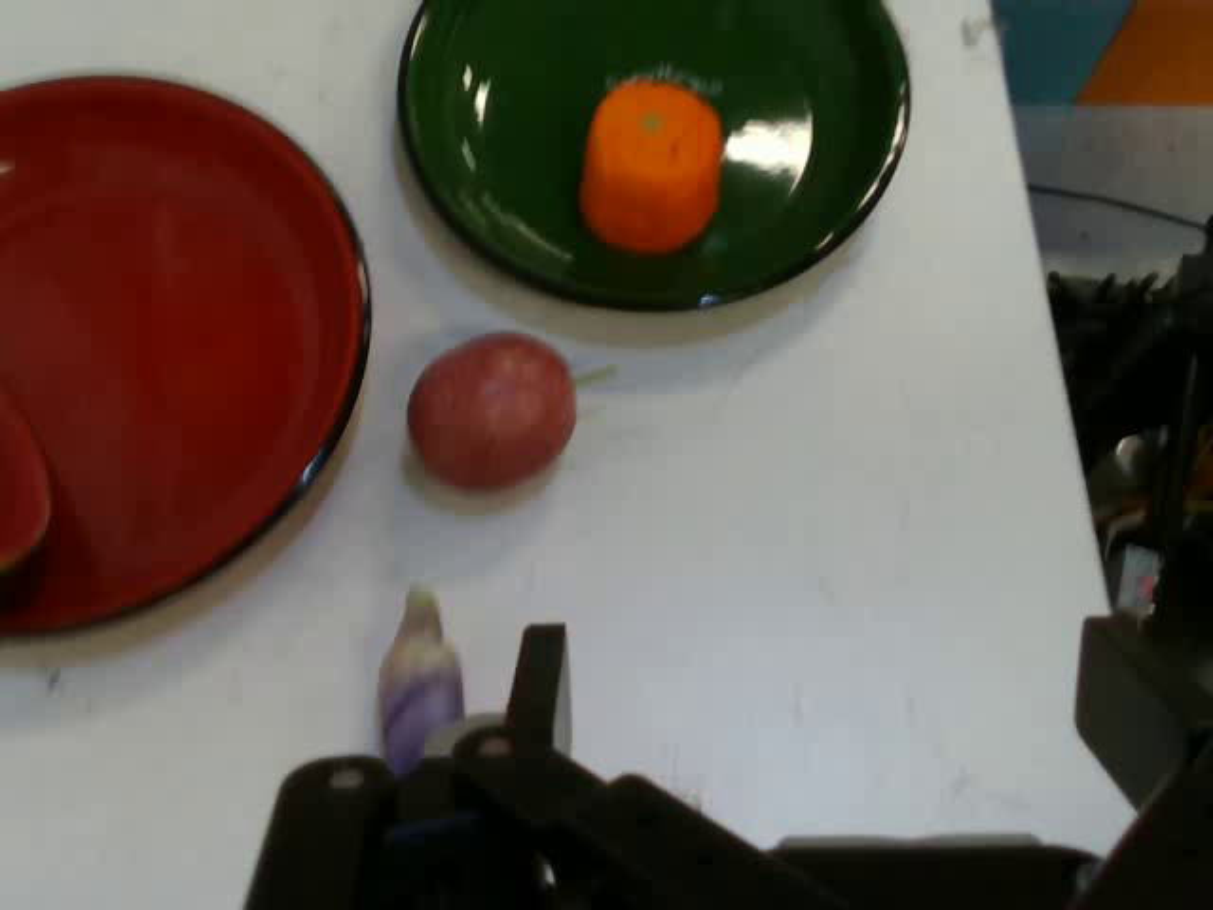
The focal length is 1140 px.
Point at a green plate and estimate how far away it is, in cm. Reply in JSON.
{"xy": [491, 135], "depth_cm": 52.9}
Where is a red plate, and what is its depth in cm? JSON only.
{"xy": [192, 321], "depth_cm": 49.0}
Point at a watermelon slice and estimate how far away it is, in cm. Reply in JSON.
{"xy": [18, 497], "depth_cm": 42.9}
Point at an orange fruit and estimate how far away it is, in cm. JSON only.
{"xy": [652, 165], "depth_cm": 47.5}
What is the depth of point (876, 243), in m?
0.51
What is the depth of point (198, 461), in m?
0.47
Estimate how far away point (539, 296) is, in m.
0.50
